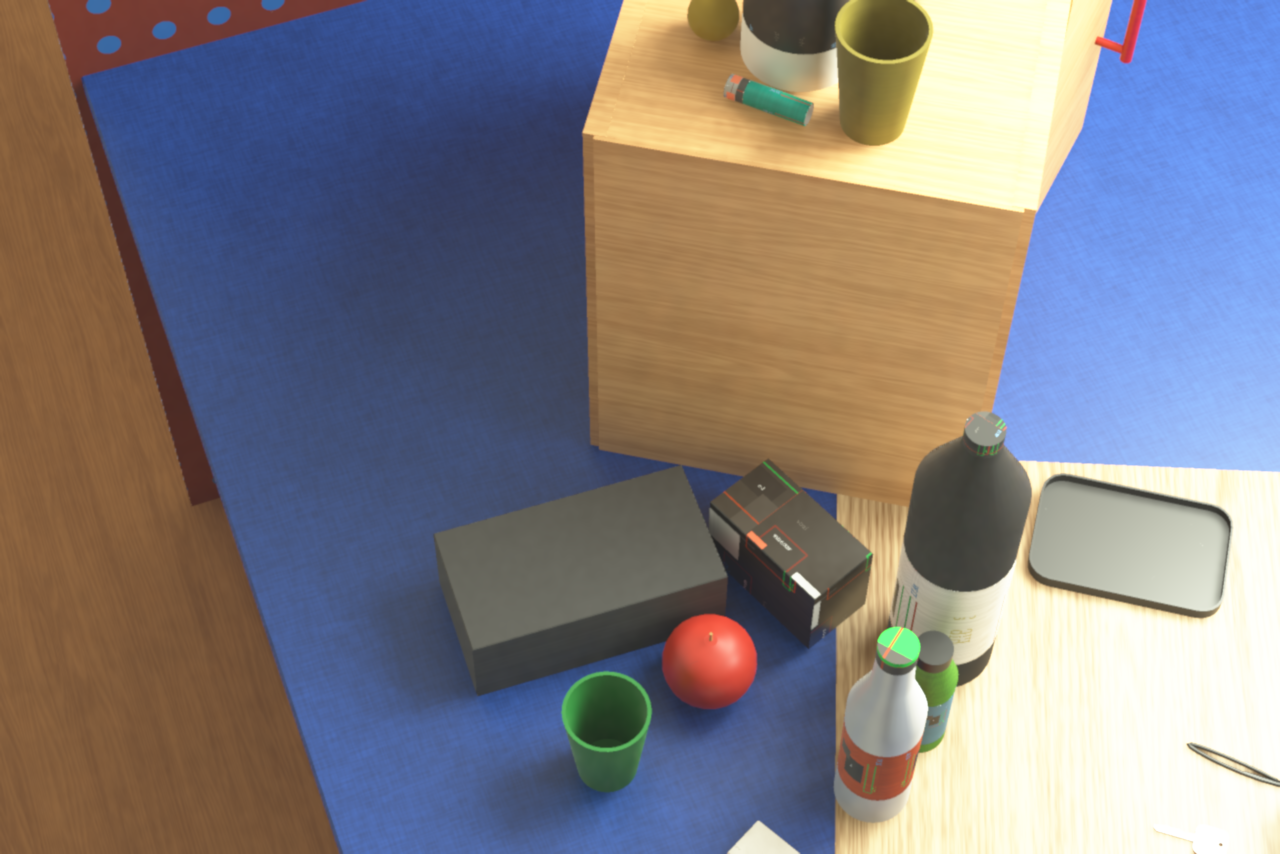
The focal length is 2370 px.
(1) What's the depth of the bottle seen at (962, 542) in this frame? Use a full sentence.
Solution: The depth at the bottle seen at (962, 542) is 1.75m.
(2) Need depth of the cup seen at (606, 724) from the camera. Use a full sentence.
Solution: The estimated depth of the cup seen at (606, 724) from the camera is 1.89m.
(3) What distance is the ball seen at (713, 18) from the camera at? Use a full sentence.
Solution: Measured from the camera, the ball seen at (713, 18) is 1.75m away.
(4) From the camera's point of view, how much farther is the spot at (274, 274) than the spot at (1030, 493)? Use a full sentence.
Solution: From the camera, the spot at (274, 274) is more distant than the spot at (1030, 493) by 0.41m.
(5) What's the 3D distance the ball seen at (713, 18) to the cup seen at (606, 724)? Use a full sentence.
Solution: The distance separating the ball seen at (713, 18) and the cup seen at (606, 724) is roughly 0.56m.
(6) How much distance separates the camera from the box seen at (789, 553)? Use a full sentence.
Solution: Measured from the camera, the box seen at (789, 553) is 1.91m away.
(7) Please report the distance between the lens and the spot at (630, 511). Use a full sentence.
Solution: The camera is separated from the spot at (630, 511) by 1.94m.
